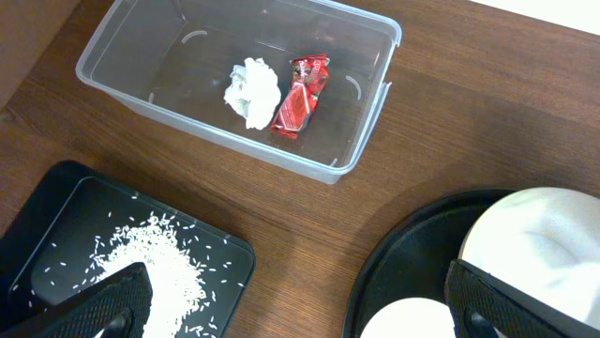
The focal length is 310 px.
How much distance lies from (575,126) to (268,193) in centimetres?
40.9

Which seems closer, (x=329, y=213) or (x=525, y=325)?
(x=525, y=325)

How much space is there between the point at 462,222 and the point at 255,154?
25.8 cm

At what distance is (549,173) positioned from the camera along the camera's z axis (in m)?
0.376

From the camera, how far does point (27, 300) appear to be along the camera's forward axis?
34.8 centimetres

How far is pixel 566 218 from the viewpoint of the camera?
1.108ft

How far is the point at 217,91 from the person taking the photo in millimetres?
421

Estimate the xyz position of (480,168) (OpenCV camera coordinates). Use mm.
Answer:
(227, -2, 381)

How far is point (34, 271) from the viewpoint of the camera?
356mm

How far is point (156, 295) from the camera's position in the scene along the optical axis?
0.345 metres

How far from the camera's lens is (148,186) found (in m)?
0.387

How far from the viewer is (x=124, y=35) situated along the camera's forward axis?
14.16 inches

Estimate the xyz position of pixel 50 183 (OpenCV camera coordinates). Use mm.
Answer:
(-299, 16, 359)

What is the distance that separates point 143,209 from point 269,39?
285 millimetres

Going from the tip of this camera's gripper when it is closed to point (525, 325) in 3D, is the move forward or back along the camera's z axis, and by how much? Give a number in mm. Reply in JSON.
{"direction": "back", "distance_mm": 32}

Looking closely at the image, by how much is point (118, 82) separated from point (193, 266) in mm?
242

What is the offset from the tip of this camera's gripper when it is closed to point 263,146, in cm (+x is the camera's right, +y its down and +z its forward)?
(-3.4, -5.6, 19.8)

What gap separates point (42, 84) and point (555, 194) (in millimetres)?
675

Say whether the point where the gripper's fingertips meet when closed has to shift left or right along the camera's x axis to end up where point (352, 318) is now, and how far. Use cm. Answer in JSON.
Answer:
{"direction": "right", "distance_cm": 5.7}

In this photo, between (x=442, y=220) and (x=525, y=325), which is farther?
(x=442, y=220)

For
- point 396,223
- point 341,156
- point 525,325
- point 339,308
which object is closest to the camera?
point 525,325

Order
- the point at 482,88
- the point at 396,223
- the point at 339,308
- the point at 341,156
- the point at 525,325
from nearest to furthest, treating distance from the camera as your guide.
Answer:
the point at 525,325 → the point at 339,308 → the point at 396,223 → the point at 341,156 → the point at 482,88

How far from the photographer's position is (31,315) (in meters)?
0.343

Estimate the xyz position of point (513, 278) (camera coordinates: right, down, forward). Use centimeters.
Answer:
(23.9, 12.2, 33.8)

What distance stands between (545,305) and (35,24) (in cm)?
62.1

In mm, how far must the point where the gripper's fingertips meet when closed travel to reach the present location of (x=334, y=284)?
272

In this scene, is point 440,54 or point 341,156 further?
point 440,54
